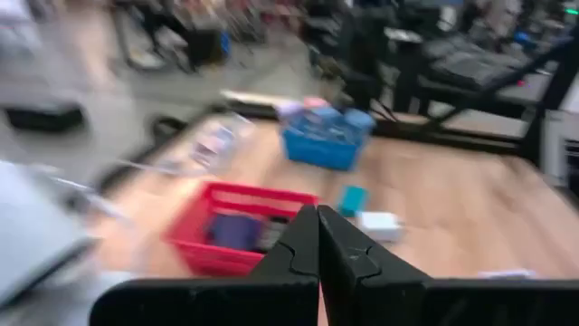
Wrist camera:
**Depth to the point at (406, 218), please. [centimetres] Roughly is fine.**
Approx. 43 centimeters.

**Give me the direct distance from the point at (93, 255) to the point at (406, 218). [centimetres] Roughly is fine.**
Approx. 41 centimeters.

**Straight-line distance, the point at (135, 87) to the point at (203, 125) in centimetres? Roughly is fine.**
Approx. 335 centimeters.

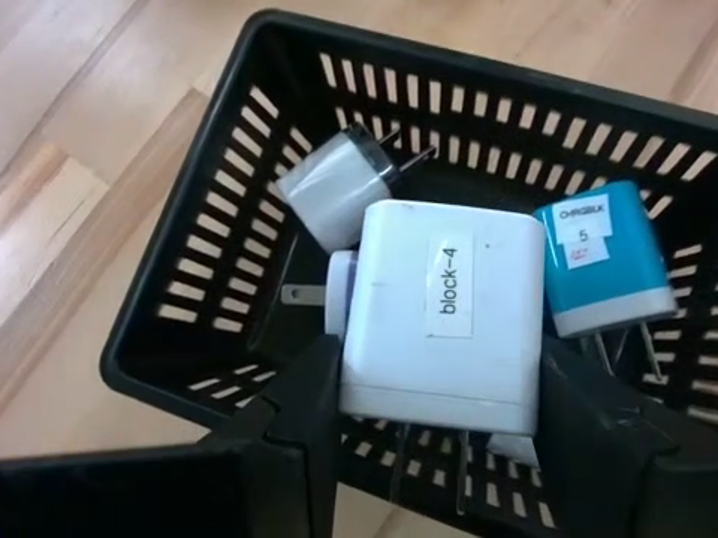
**Depth to the point at (112, 383), please. [centimetres] Roughly is fine.**
Approx. 13 centimeters.

**Give me the direct distance from the point at (602, 62) to the point at (112, 383). [centimetres] Roughly is fine.**
Approx. 19 centimeters.

**Straight-line distance, the point at (389, 302) to the point at (358, 193) in centimetres? Roughly is fine.**
Approx. 6 centimeters.

